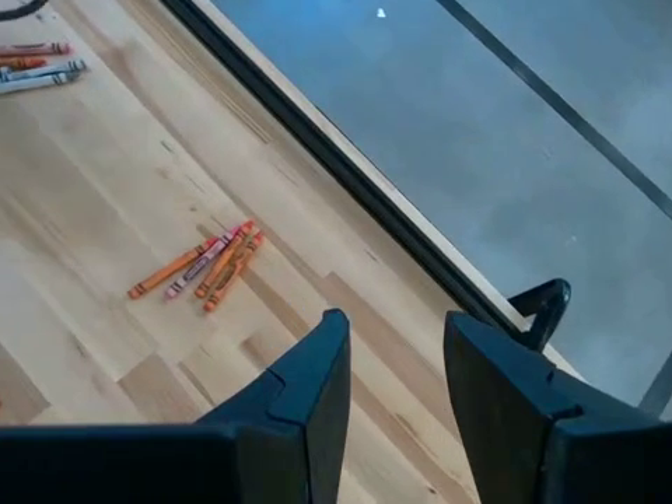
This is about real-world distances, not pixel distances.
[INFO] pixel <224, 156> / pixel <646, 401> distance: 156 cm
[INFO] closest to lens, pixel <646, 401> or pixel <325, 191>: pixel <325, 191>
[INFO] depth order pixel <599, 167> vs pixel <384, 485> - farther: pixel <599, 167>
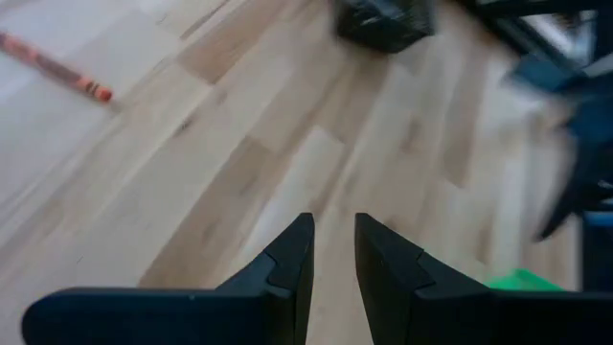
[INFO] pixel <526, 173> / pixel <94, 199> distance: 46 cm
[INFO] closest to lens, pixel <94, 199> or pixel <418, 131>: pixel <94, 199>
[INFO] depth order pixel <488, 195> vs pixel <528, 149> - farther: pixel <528, 149>
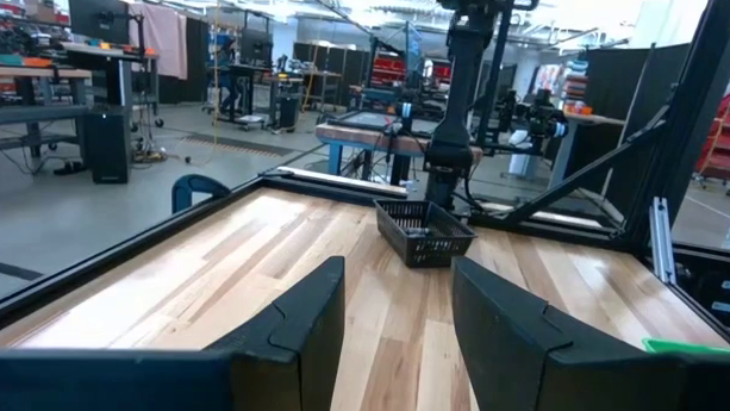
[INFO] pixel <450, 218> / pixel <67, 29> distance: 451 cm
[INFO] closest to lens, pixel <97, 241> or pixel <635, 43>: pixel <97, 241>
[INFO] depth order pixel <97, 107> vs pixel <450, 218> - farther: pixel <97, 107>
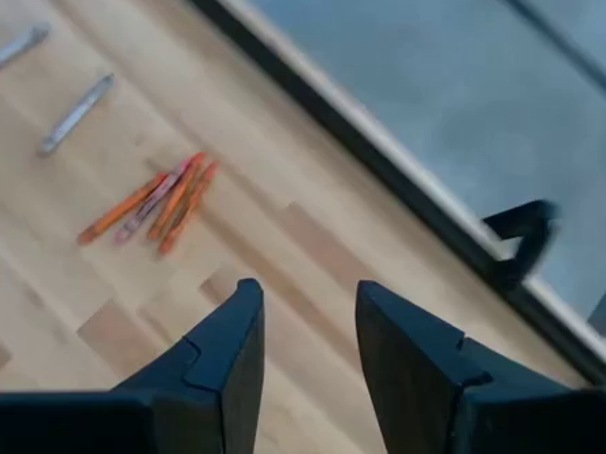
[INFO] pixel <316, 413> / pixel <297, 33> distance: 134 cm
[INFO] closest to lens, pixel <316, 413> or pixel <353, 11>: pixel <316, 413>
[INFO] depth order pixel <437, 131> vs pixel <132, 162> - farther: pixel <437, 131>
